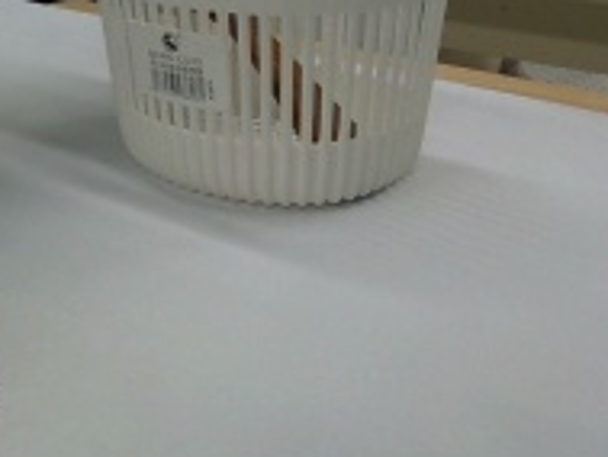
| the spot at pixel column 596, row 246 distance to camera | 285 mm. |
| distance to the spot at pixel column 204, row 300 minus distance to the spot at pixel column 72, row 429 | 54 mm. |
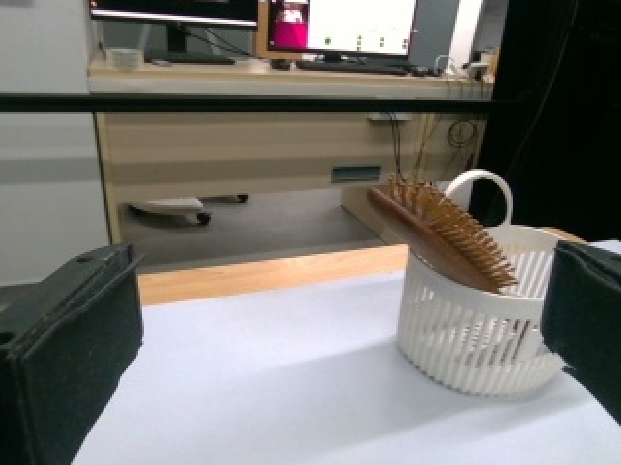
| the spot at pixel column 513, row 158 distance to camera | 1462 mm. |
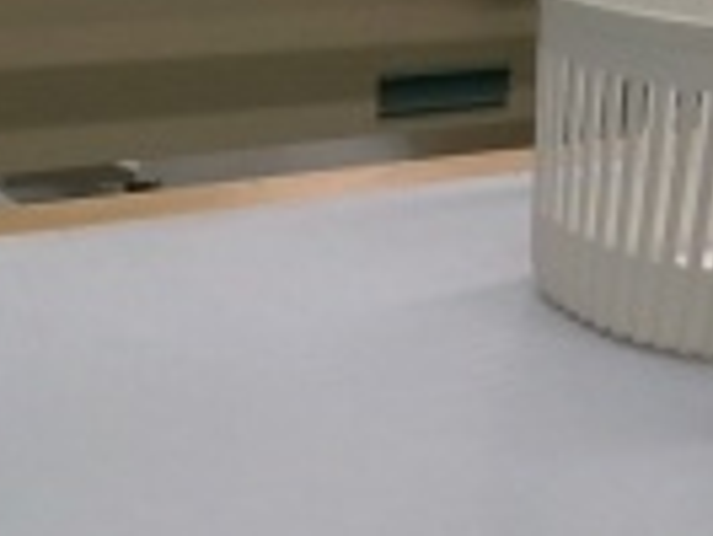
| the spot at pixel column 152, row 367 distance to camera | 341 mm. |
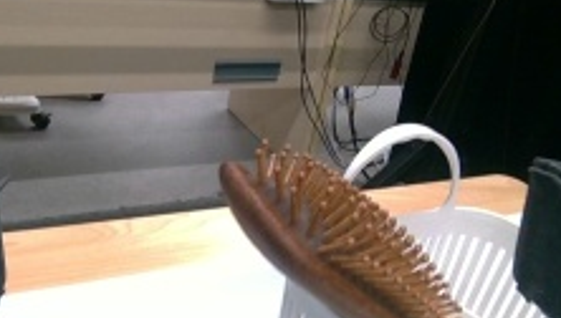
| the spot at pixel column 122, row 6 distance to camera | 1297 mm. |
